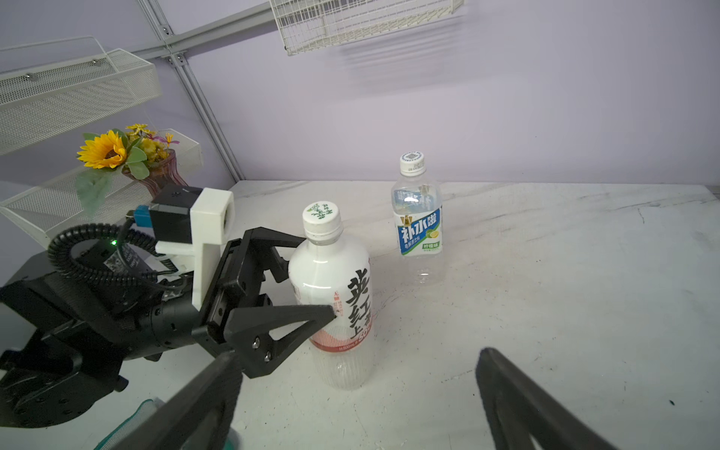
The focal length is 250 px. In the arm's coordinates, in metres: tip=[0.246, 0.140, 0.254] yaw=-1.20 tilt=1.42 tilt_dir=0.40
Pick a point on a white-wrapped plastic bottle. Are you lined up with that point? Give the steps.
White-wrapped plastic bottle: at (338, 288)
Going straight down, the gripper lands: below the image
Error right in the image ≈ -0.029 m
Error up in the image ≈ 0.086 m
Image right, in the arm's axes = (cos(yaw), sin(yaw)) = (cos(-1.20), sin(-1.20)) = (0.362, -0.932)
Image up, in the arm's axes = (-sin(yaw), cos(yaw)) = (0.932, 0.362)
Move = error right * image right + error up * image up = -0.029 * (0.362, -0.932) + 0.086 * (0.932, 0.362) = (0.070, 0.058) m
Target = tip + move = (0.246, 0.140) + (0.070, 0.058) = (0.316, 0.198) m
Distance to move = sqrt(0.070^2 + 0.058^2) = 0.091 m
Lined up (within 0.02 m)? 0.091 >= 0.02, so no
